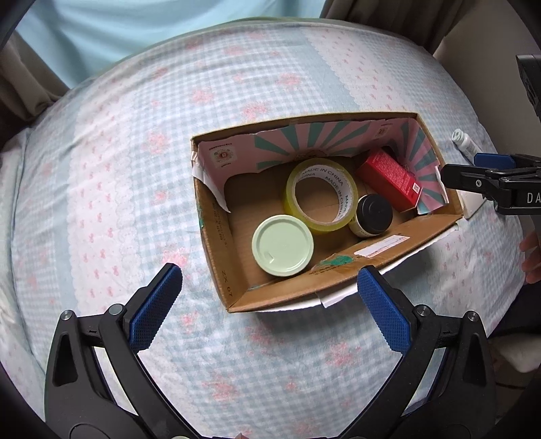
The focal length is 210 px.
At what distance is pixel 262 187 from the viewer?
289 millimetres

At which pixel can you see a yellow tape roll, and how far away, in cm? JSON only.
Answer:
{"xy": [321, 196], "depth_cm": 29.2}

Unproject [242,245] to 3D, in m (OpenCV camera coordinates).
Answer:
(-0.035, 0.046, 0.269)

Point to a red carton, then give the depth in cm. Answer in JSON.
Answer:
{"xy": [388, 179], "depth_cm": 26.4}

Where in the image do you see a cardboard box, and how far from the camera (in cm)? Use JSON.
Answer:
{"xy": [342, 283], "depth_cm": 17.8}

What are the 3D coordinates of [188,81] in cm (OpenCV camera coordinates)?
(-16.9, -26.6, 34.8)

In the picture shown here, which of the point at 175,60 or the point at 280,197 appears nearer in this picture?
the point at 280,197

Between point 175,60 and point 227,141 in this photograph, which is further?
point 175,60

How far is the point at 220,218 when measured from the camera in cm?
23.4

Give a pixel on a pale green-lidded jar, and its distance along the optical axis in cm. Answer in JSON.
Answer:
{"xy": [282, 244], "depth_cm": 23.3}

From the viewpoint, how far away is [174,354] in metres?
0.223

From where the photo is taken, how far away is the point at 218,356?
229mm

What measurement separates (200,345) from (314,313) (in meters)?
0.163

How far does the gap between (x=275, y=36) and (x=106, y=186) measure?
52.3cm

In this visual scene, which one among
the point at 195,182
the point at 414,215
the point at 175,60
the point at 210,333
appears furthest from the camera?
the point at 175,60

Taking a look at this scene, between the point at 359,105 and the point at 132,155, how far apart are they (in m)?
0.439

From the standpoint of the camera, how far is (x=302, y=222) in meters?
0.238

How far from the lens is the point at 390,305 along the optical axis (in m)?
0.072

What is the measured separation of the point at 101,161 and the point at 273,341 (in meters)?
0.427

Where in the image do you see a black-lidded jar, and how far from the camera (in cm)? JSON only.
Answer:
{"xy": [374, 215], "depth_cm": 24.7}

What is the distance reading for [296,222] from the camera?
236 millimetres

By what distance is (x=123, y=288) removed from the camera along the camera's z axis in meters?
0.242
